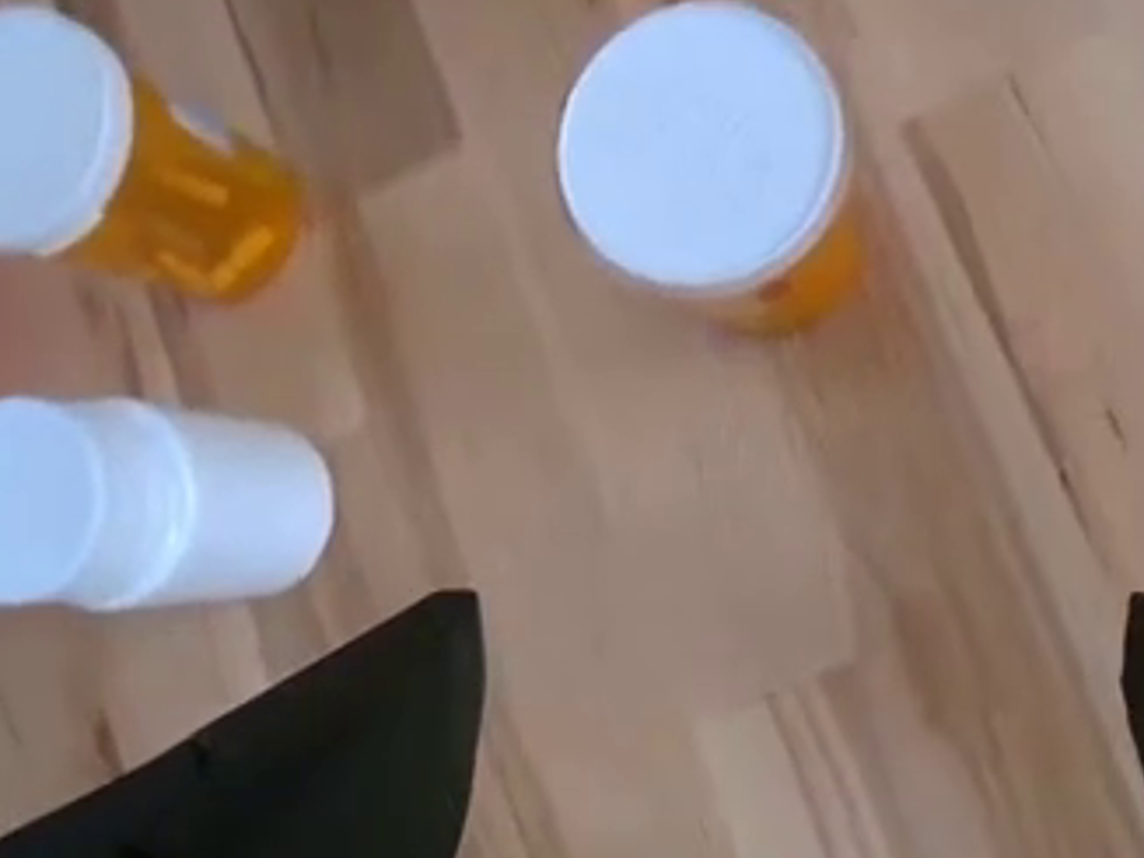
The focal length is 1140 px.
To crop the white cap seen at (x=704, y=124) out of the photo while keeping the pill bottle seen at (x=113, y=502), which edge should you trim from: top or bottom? top
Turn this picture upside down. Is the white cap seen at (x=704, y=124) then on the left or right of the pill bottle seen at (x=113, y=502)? left
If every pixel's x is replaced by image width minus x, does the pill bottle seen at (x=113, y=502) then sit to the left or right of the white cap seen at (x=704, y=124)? right
